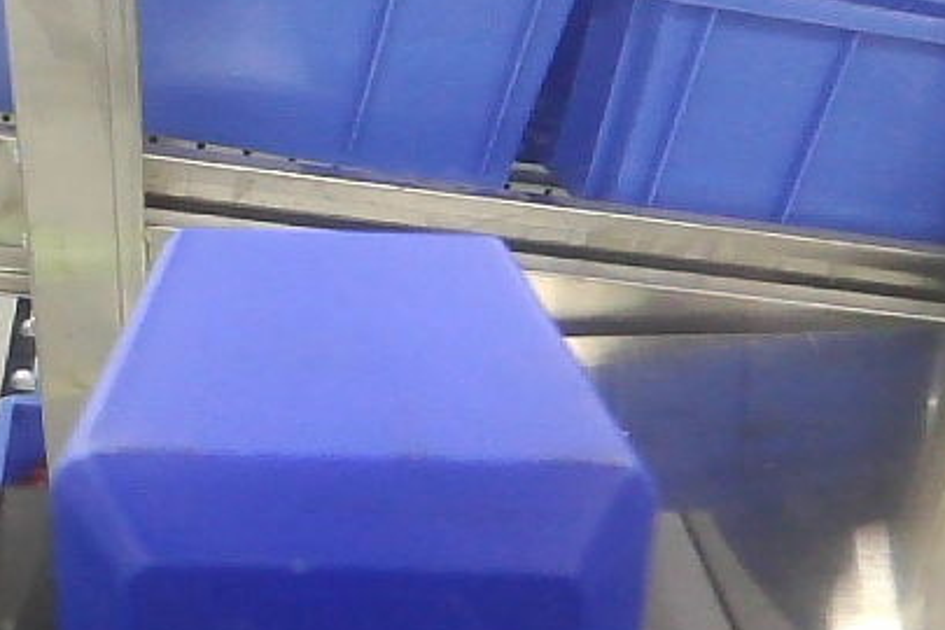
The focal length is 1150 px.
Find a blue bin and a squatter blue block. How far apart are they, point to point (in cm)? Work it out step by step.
Blue bin: at (351, 15), depth ≈ 72.3 cm
Squatter blue block: at (358, 509), depth ≈ 7.6 cm
Difference across the image ≈ 21.2 cm
Depth difference = 72.3 - 7.6 = 64.7 cm
Straight-line distance = sqrt(difference across the image^2 + depth difference^2) = sqrt(21.2^2 + 64.7^2) = 68.1 cm
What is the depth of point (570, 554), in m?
0.07
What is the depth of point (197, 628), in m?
0.08
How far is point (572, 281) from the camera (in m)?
0.71
